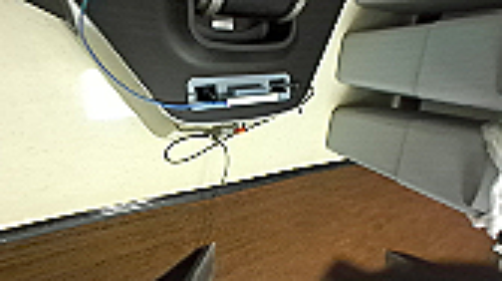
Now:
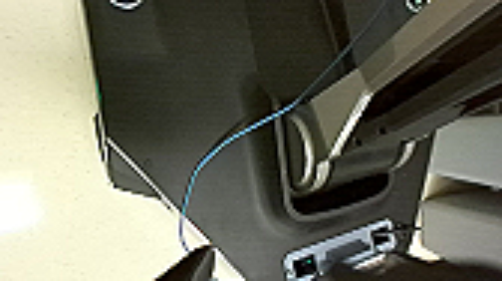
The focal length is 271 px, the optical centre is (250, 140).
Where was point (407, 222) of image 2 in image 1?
[304, 80]
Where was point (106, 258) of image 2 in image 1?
[14, 105]
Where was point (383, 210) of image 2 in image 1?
[284, 62]
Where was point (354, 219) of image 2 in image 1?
[256, 62]
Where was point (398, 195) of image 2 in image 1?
[300, 56]
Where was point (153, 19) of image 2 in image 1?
out of view
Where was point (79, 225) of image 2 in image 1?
out of view
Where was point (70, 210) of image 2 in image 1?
out of view
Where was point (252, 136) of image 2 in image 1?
out of view
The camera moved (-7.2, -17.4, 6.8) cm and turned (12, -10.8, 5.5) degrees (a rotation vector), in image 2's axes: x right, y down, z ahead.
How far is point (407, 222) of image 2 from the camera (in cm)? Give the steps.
Same point in image 1: (304, 80)
Lens distortion: small
Corrected for the turn = (304, 80) rotated by (-12, 10.8, -5.5) degrees = (354, 129)
Disparity in y = 129 - 222 = -93 px
Pixels from centre = 129 - 140 = -11 px
Depth = (focal length * move down - pixels from centre * move ahead) / disparity = (271 * (-17.4) - (-11) * 6.8) / (-93) = (-4715.4 - (-74.8)) / (-93) = -4640.6 / (-93) = 49.9 cm
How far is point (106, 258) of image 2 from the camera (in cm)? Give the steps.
Same point in image 1: (14, 105)
Lens distortion: small
Corrected for the turn = (14, 105) rotated by (-12, 10.8, -5.5) degrees = (92, 181)
Disparity in y = 181 - 258 = -77 px
Pixels from centre = 181 - 140 = 41 px
Depth = (focal length * move down - pixels from centre * move ahead) / disparity = (271 * (-17.4) - 41 * 6.8) / (-77) = (-4715.4 - 278.8) / (-77) = -4994.2 / (-77) = 64.9 cm
